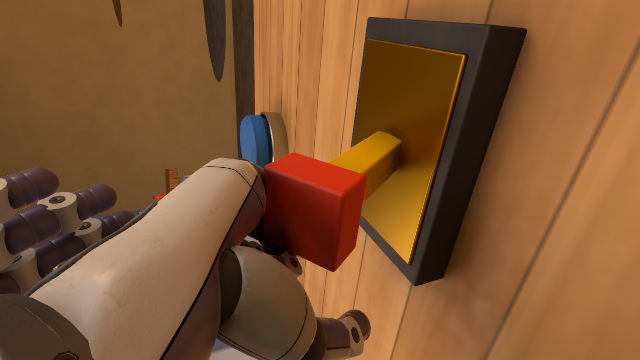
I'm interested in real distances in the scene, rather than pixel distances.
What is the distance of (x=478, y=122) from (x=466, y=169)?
3.1 centimetres

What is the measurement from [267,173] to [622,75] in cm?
16.2

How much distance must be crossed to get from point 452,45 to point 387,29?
0.219ft

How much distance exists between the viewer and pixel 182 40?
469.5cm

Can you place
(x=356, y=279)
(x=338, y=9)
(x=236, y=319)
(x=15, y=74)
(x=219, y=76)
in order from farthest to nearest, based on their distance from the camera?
(x=15, y=74)
(x=219, y=76)
(x=356, y=279)
(x=338, y=9)
(x=236, y=319)

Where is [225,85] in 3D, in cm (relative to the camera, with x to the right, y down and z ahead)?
(-154.7, -154.7, 521.6)

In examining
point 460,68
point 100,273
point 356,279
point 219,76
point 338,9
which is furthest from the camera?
point 219,76

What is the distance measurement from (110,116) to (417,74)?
221.61 inches

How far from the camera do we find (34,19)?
3.966 meters

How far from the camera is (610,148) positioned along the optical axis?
5.73 inches

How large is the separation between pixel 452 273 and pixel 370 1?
0.251m

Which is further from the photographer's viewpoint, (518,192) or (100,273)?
(518,192)

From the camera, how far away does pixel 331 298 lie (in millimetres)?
473

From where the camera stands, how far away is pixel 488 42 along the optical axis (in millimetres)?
164

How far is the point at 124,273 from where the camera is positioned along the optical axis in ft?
0.231

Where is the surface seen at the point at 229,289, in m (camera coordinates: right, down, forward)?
(-0.026, 0.031, 0.091)

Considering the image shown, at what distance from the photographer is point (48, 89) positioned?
14.191 ft

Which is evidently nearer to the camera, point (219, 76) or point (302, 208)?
point (302, 208)

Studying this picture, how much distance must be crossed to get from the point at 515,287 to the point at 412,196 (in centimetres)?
8.3

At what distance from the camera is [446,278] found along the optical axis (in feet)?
0.822

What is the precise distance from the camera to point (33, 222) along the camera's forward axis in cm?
12.8

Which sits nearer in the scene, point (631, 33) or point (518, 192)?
point (631, 33)

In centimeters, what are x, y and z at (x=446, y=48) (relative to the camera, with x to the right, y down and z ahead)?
(7.4, -7.7, 18.7)
